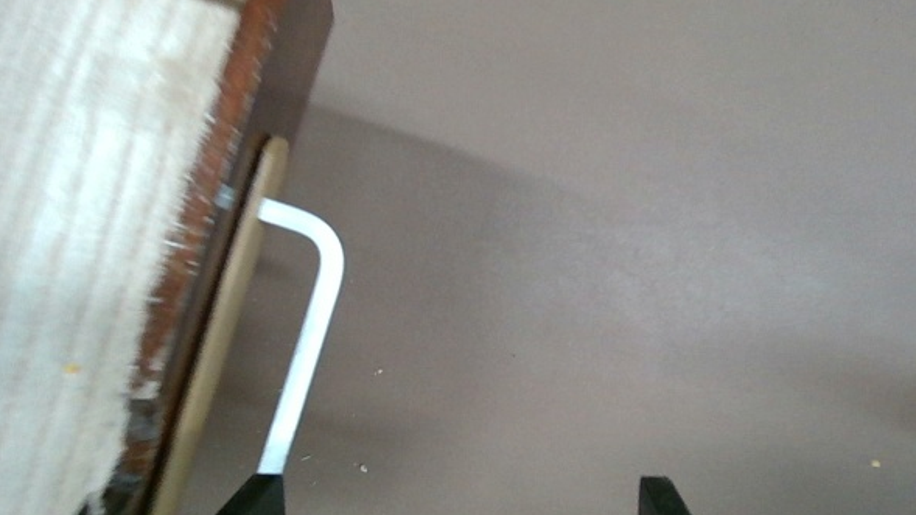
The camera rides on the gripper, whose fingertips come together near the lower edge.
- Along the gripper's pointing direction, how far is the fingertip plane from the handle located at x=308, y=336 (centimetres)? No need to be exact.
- About 4 cm along the axis.
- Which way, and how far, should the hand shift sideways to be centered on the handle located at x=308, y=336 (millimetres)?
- It's 52 mm left.
